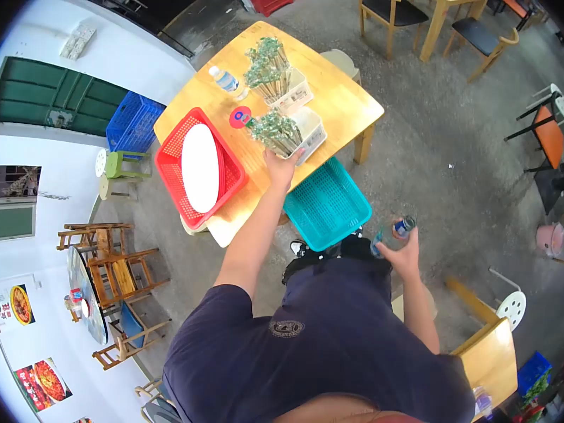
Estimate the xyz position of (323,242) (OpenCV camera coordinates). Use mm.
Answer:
(172, 127, 880)

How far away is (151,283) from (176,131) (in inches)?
72.91

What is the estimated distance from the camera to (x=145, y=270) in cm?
180.3

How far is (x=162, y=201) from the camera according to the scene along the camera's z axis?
188.9 centimetres

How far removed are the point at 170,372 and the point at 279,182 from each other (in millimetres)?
458

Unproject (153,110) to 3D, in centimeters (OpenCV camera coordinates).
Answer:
(-123.1, -97.6, 165.5)

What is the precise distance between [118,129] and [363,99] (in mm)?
2295

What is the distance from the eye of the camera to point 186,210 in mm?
758

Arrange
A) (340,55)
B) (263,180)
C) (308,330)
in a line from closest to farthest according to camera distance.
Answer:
(308,330), (263,180), (340,55)

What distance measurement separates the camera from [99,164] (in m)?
1.679

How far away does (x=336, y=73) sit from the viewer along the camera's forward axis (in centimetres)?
65.5

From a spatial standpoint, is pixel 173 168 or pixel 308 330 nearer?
pixel 308 330

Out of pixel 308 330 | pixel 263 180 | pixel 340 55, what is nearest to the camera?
pixel 308 330

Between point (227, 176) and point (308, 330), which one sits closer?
point (308, 330)

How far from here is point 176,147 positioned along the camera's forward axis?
2.628 feet

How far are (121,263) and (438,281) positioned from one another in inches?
102.91

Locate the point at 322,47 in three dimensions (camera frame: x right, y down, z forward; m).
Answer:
(0.316, -1.341, 1.387)

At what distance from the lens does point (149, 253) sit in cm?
195.5

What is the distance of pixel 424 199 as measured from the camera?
49.98 inches

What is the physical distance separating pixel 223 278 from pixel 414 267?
39.5cm

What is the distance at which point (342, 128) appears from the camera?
658mm

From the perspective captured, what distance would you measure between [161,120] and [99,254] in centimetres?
181.4
